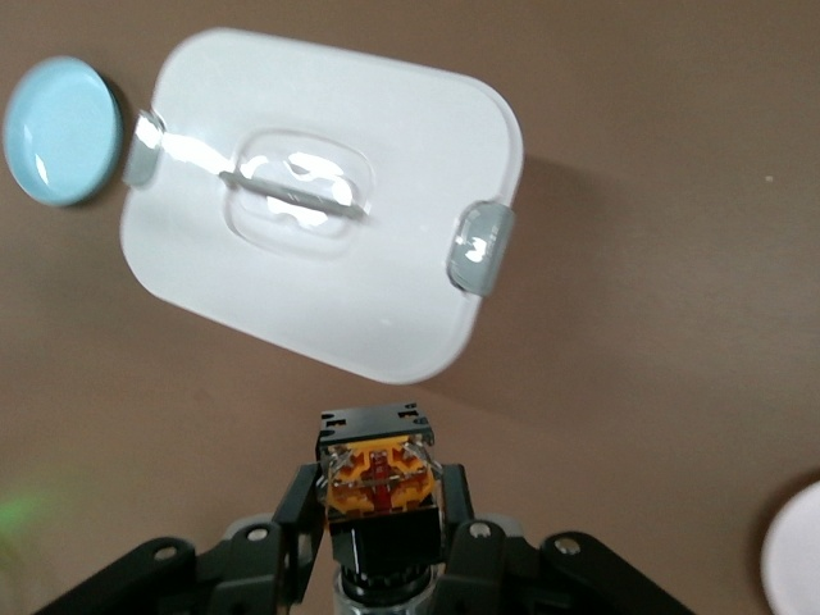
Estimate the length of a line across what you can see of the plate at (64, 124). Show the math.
Physical size ≈ 19.4 cm
Edges: (62, 57), (62, 205)
Size in the image = 205 - 57 = 148 px
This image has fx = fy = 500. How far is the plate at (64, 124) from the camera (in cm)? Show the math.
Distance = focal length × physical size / size in the image = 500 × 19.4 / 148 = 65.5 cm
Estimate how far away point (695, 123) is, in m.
0.46
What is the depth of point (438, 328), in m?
0.36
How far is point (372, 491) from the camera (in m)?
0.14
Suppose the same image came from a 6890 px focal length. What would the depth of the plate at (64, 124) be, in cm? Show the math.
Distance = focal length × physical size / size in the image = 6890 × 19.4 / 148 = 903.1 cm
